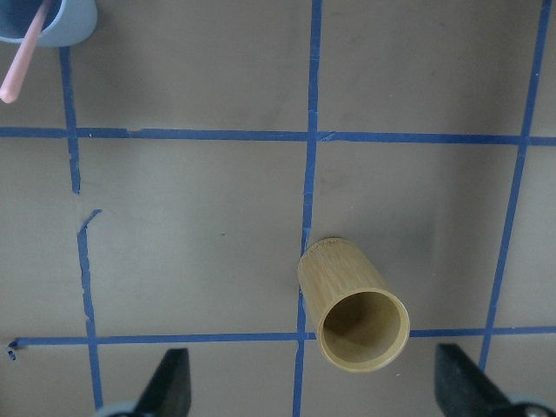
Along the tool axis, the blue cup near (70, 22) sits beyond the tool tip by 0.17 meters.
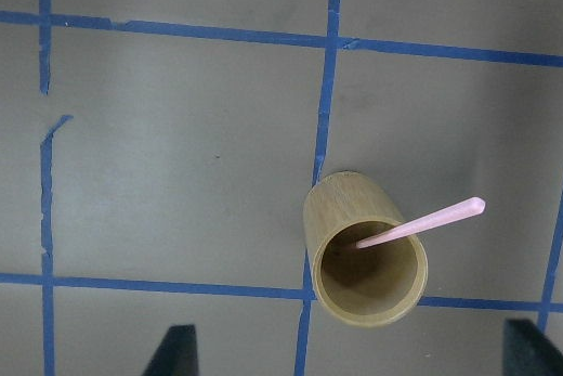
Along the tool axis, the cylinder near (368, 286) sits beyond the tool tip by 0.23 meters.
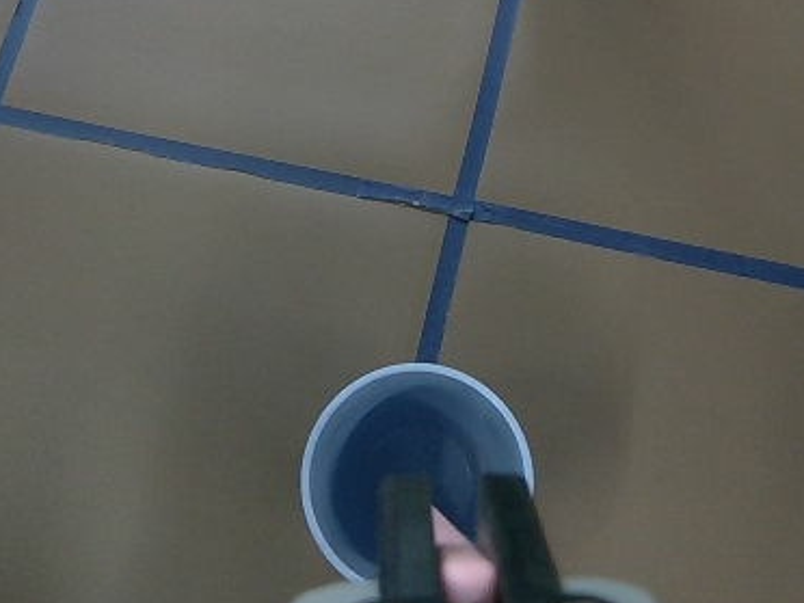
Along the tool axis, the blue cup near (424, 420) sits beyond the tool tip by 0.26 meters.
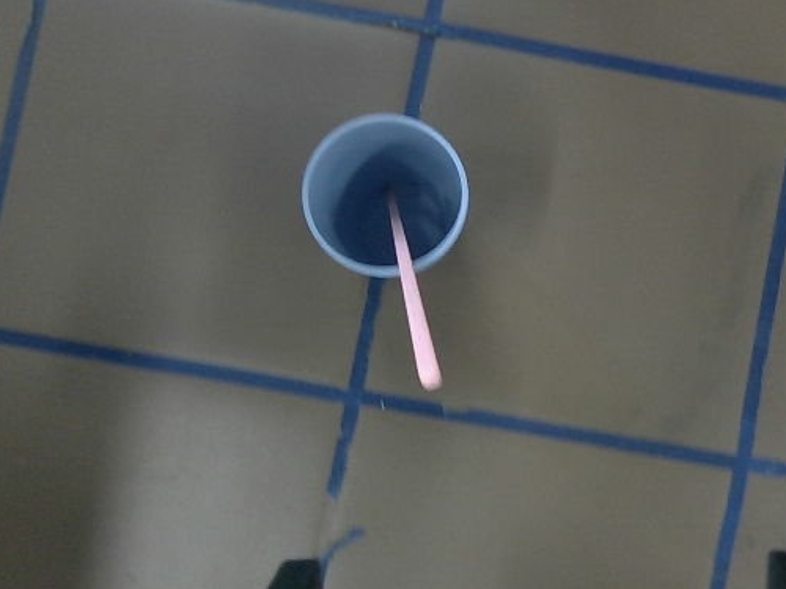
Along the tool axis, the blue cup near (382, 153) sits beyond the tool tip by 0.25 meters.
